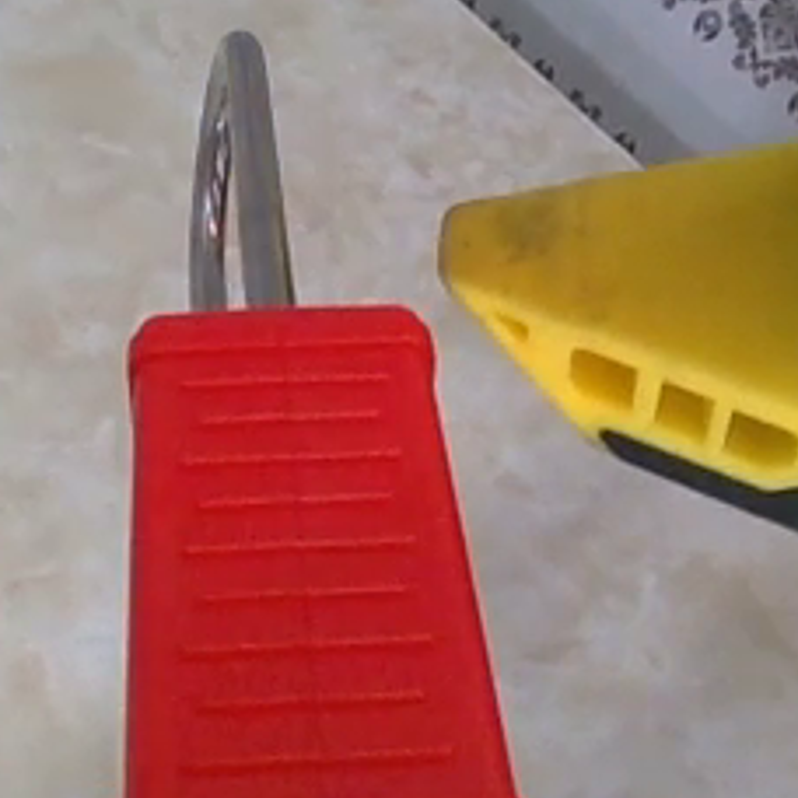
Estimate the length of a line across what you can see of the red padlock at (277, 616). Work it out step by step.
Actual size ~ 1.9 cm
Endpoints: (131, 616), (474, 616)
Size in pixels = 474 - 131 = 343 px
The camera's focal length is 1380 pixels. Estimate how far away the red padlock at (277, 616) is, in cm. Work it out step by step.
Depth = focal length * actual size / size in pixels = 1380 * 1.9 / 343 = 7.6 cm
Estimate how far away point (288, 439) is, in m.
0.087
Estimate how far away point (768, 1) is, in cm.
62.5
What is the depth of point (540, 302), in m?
0.192
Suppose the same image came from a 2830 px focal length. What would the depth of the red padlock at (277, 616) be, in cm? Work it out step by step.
Depth = focal length * actual size / size in pixels = 2830 * 1.9 / 343 = 15.7 cm
